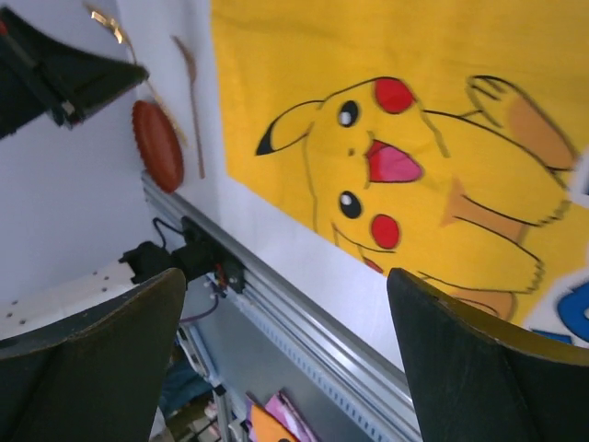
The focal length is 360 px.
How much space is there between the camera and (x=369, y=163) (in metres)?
0.311

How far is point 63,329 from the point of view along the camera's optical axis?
84 millimetres

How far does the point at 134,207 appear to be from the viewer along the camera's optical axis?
2.811 feet

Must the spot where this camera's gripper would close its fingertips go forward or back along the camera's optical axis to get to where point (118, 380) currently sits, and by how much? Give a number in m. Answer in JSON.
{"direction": "back", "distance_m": 0.059}

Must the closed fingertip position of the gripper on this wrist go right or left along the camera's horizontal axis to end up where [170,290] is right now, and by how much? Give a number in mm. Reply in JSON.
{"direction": "left", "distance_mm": 41}

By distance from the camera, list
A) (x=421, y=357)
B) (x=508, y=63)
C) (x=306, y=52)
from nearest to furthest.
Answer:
(x=421, y=357) → (x=508, y=63) → (x=306, y=52)

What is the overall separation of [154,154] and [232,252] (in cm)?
25.0

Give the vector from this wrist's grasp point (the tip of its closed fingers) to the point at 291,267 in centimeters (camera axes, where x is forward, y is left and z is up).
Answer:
(33.1, 0.0, -3.7)

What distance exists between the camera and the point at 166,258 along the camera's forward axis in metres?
0.588

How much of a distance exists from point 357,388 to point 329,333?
7.8cm

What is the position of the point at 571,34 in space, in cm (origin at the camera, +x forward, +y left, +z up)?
(18.3, -14.1, 9.7)

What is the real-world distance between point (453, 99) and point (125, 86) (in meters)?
0.310

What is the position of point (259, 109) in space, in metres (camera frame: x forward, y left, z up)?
(0.402, 0.039, 0.128)

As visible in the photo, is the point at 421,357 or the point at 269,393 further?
the point at 269,393

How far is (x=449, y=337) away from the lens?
0.092 metres

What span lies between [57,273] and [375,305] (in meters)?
0.745

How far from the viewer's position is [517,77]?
206mm

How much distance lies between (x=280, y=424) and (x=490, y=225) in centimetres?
59.8

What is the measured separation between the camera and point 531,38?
7.67 inches

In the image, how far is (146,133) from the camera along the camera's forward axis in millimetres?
660

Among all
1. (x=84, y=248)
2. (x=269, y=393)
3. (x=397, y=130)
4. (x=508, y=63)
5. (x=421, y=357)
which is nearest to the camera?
(x=421, y=357)

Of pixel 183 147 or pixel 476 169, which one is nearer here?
pixel 476 169

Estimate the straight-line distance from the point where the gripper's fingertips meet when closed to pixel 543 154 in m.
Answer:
0.174

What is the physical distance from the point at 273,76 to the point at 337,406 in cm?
44.9

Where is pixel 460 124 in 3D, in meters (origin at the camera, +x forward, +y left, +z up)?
(0.240, -0.111, 0.066)

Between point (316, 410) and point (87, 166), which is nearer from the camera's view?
point (316, 410)

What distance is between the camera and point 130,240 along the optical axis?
88.6cm
